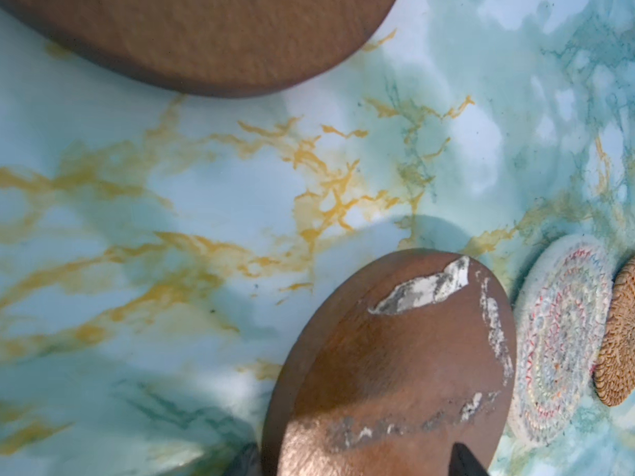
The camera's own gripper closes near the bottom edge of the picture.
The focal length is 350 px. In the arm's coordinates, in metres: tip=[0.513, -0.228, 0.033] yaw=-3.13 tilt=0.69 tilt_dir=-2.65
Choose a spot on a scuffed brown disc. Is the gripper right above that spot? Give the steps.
Scuffed brown disc: at (394, 382)
Going straight down, the gripper lands at: (341, 456)
Offset right in the image ~ 0.019 m
Offset up in the image ~ 0.015 m
Image right, in the arm's axes = (cos(yaw), sin(yaw)) = (cos(-3.13), sin(-3.13)) = (-1.000, -0.012)
Image up, in the arm's axes = (-sin(yaw), cos(yaw)) = (0.012, -1.000)
Move = offset right * image right + offset up * image up = 0.019 * (-1.000, -0.012) + 0.015 * (0.012, -1.000) = (-0.019, -0.015) m
New position = tip + move = (0.513, -0.228) + (-0.019, -0.015) = (0.494, -0.243) m
Length of the move = sqrt((-0.019)**2 + (-0.015)**2) = 0.024 m
Lined up (within 0.02 m)? 0.024 >= 0.02, so no
